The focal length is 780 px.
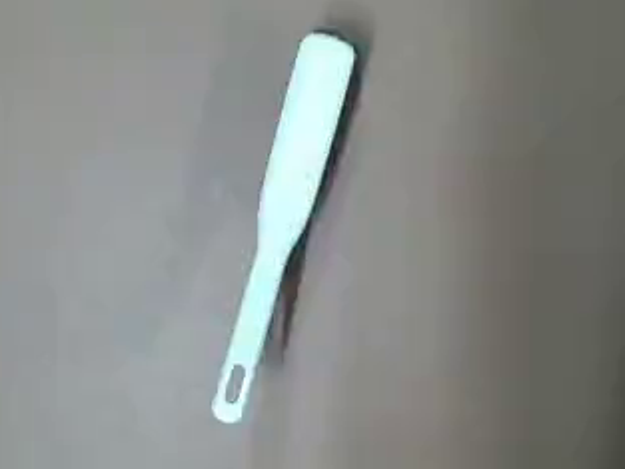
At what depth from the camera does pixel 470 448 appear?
2.028 ft

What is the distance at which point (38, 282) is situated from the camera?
2.031 ft

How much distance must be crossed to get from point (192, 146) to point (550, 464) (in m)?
0.38

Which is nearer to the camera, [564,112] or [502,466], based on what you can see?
[564,112]

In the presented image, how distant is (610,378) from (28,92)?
1.650 feet

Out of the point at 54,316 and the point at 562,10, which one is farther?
the point at 54,316

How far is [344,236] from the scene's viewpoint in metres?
0.60

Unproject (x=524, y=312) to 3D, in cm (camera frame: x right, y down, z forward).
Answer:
(16.7, 6.2, 60.2)

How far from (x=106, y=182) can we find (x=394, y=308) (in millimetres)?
243

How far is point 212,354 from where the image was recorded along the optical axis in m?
0.62

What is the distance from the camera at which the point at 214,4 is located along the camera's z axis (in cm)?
58.5

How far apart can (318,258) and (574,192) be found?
202 millimetres

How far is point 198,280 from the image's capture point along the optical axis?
0.61m

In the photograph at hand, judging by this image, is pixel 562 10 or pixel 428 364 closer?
pixel 562 10

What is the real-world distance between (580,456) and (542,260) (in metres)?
0.17

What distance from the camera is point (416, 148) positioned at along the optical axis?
59.0 centimetres

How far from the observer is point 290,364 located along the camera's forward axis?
24.28 inches

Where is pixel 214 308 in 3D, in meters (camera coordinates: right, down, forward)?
(-0.077, 0.059, 0.614)

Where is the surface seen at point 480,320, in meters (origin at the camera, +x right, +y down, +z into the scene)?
(0.133, 0.068, 0.604)

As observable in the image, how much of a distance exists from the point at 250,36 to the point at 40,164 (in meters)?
0.19

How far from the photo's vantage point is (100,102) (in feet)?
1.96
